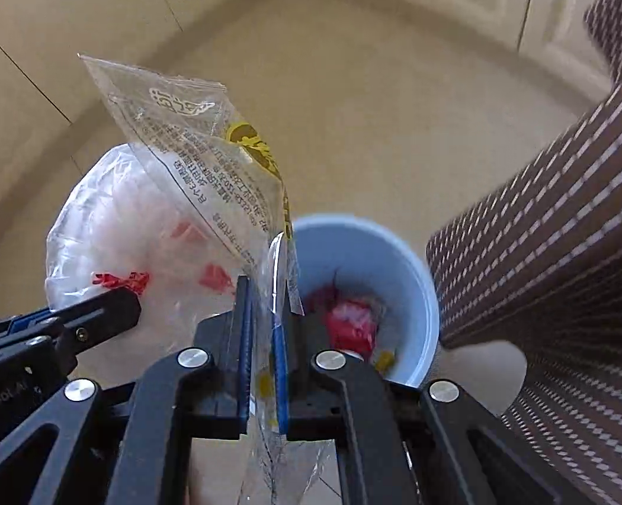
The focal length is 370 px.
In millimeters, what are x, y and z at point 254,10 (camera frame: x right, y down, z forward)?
(-165, -776, 980)

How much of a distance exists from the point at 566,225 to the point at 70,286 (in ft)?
0.742

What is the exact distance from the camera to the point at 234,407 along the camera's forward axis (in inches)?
2.89

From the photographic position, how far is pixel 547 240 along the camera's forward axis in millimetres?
159

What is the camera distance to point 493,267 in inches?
8.78

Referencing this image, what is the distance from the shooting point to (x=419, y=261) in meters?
0.379

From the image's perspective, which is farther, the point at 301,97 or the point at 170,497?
the point at 301,97

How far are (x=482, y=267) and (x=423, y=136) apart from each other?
572 millimetres

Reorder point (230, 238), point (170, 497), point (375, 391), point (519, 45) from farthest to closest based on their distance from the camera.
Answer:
point (519, 45) > point (230, 238) > point (375, 391) > point (170, 497)

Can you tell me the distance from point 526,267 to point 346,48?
0.868m

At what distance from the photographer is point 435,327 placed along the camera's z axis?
1.193 feet

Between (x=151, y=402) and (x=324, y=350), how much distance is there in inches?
1.75

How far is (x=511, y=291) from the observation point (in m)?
0.207

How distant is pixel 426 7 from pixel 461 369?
843mm

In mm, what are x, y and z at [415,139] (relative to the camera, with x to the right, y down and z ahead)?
(230, -235, 737)

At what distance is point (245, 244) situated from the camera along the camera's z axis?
0.412 feet

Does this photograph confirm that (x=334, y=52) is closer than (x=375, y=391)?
No

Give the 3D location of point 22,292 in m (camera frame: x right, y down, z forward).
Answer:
(-0.752, 0.139, 0.744)

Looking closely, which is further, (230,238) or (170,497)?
(230,238)

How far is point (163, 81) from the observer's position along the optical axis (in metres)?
0.123

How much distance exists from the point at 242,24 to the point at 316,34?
0.846 feet

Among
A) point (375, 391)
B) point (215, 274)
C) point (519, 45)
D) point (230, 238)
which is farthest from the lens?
point (519, 45)

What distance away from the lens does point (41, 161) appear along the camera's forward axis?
804 mm
